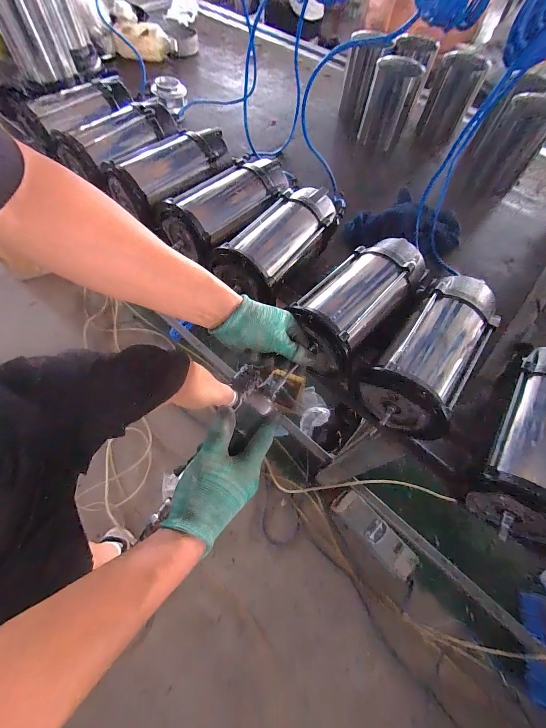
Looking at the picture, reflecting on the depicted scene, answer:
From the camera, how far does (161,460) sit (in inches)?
46.84

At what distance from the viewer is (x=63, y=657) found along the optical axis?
21.6cm

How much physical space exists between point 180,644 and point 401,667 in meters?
0.74

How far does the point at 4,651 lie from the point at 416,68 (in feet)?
4.13

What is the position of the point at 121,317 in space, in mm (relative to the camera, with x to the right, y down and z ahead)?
(-782, -237, 1507)

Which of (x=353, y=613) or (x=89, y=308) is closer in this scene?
(x=353, y=613)

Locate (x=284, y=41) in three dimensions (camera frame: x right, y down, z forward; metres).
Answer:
(0.047, -1.295, 1.174)

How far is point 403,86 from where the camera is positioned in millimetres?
769

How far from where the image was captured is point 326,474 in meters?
1.18

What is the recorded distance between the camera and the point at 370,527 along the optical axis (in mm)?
1015

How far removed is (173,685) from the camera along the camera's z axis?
0.89m

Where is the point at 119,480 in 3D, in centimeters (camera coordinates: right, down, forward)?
(-60.0, 45.7, 114.8)

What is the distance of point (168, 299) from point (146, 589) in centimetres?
28.9

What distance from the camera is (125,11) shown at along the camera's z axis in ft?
3.49

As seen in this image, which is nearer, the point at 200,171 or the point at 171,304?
the point at 171,304

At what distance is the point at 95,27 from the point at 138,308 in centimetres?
100.4

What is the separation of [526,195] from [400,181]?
0.36m

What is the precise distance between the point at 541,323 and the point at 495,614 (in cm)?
93.7

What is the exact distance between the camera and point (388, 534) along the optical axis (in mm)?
1007

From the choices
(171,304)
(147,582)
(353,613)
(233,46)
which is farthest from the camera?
(233,46)

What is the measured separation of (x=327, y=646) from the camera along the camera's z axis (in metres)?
0.99

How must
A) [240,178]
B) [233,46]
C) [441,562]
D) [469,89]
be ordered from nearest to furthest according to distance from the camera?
[240,178]
[469,89]
[441,562]
[233,46]

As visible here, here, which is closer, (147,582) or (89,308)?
(147,582)
